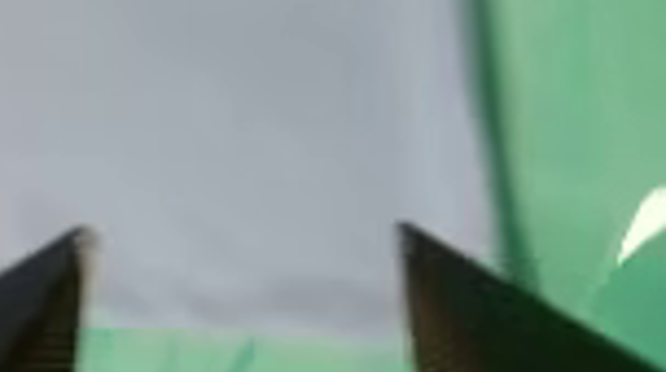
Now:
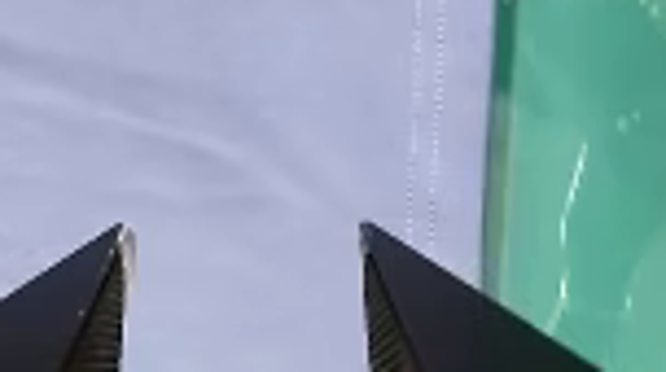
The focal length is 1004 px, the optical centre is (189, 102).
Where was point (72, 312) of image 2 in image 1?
on the gripper
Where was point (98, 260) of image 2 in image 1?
on the gripper
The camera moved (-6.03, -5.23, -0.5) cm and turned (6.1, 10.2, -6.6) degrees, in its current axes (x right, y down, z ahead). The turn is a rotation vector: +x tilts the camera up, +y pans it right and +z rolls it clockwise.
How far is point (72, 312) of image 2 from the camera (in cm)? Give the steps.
Match in image 1: it moves with the camera, so can't triangulate
Depth ≈ 13.3 cm
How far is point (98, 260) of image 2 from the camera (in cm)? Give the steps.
Match in image 1: it moves with the camera, so can't triangulate
Depth ≈ 15.2 cm
